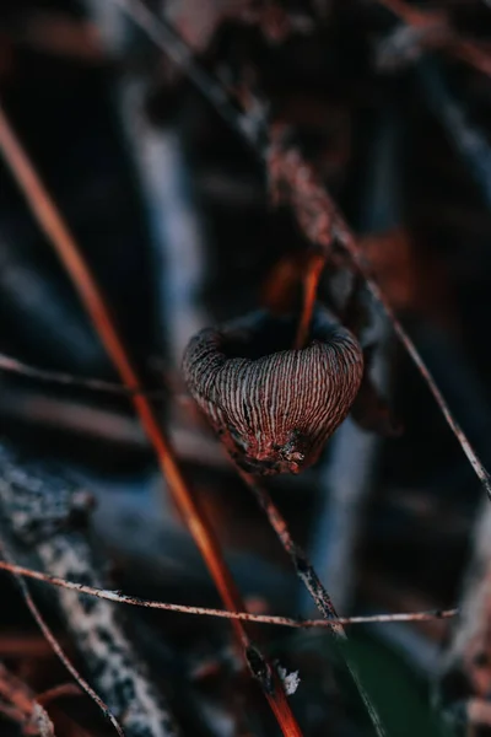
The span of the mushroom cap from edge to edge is two centimetres.
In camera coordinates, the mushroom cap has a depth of fifteen centimetres.
